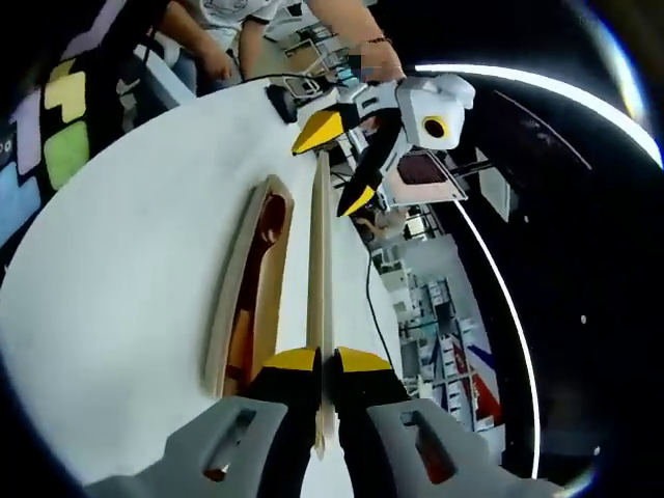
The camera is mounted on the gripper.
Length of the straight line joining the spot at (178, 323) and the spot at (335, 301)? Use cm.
28.7 centimetres
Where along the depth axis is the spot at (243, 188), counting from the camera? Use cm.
21.7 centimetres
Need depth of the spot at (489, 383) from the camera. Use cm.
315.3 centimetres
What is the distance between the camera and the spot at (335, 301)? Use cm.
37.3 centimetres
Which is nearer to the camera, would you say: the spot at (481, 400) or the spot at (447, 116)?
the spot at (447, 116)
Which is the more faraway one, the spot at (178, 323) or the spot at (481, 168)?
the spot at (481, 168)
